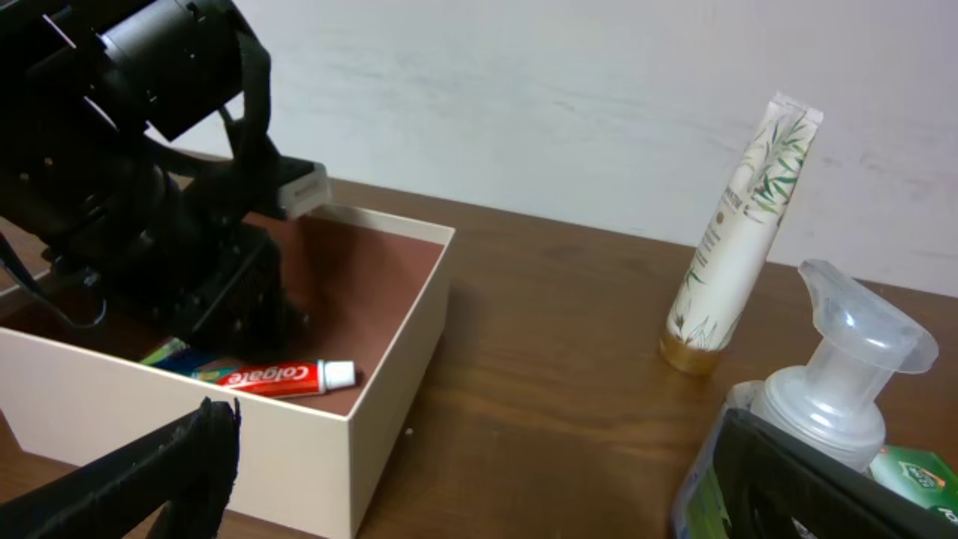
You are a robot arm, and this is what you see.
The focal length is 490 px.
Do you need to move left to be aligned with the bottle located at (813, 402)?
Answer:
No
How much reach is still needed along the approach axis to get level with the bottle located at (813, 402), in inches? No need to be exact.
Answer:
3 in forward.
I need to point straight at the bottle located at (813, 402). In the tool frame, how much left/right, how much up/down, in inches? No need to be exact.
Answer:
5 in right / 2 in down.
